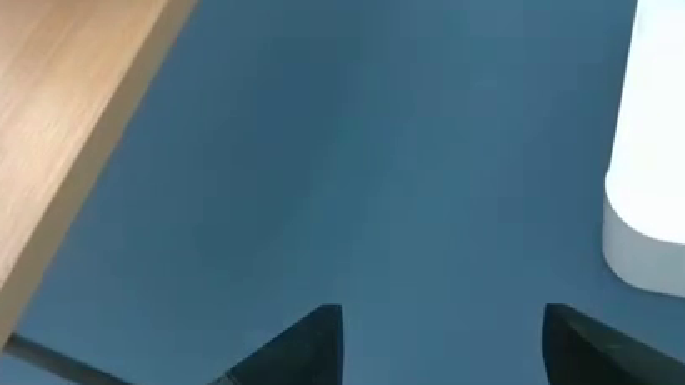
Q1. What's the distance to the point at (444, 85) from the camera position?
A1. Close to 345 mm.

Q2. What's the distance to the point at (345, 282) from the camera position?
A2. Close to 304 mm.

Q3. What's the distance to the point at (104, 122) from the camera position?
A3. Close to 207 mm.

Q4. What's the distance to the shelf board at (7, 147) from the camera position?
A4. Close to 212 mm.

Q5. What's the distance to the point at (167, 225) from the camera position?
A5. Close to 362 mm.

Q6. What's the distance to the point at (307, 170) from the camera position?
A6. Close to 347 mm.

